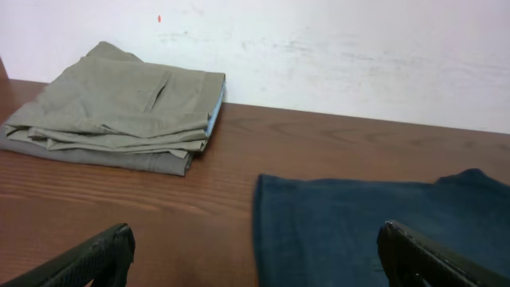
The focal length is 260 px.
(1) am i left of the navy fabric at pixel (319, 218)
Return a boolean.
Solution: True
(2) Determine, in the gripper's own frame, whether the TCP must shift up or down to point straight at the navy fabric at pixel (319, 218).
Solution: Down.
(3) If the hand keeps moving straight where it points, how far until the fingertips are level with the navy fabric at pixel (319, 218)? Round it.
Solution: Roughly 18 cm.
